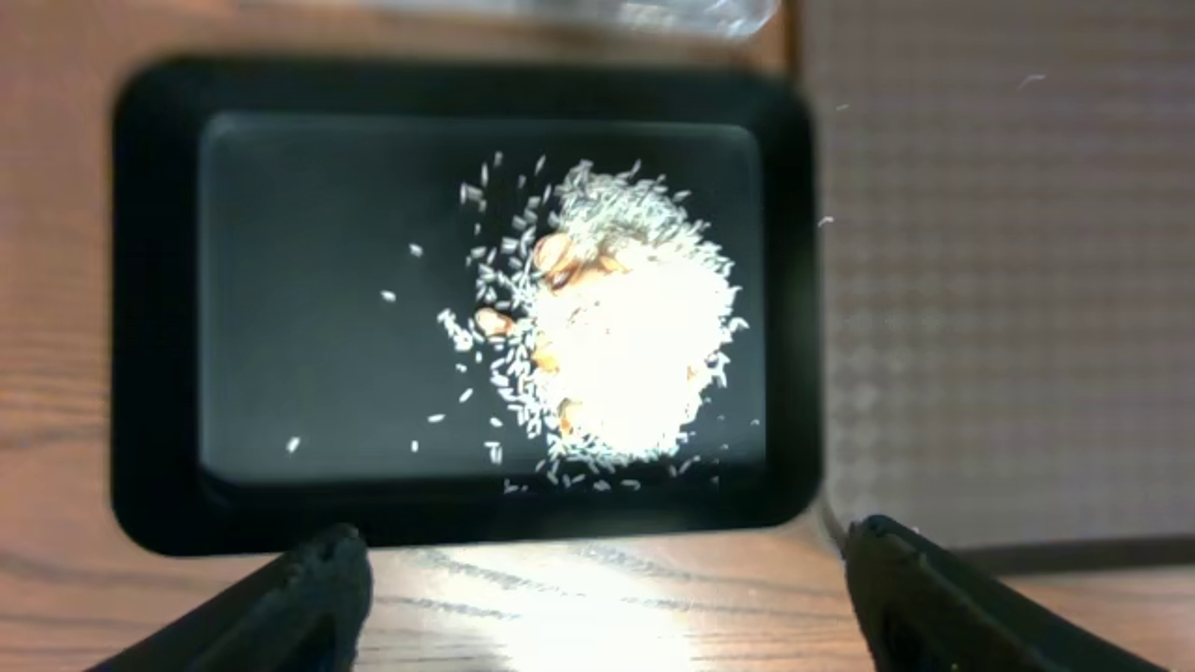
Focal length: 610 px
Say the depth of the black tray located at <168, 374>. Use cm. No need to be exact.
From the viewpoint of this photo, the black tray located at <168, 374> is 24 centimeters away.

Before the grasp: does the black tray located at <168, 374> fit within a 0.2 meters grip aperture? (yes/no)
no

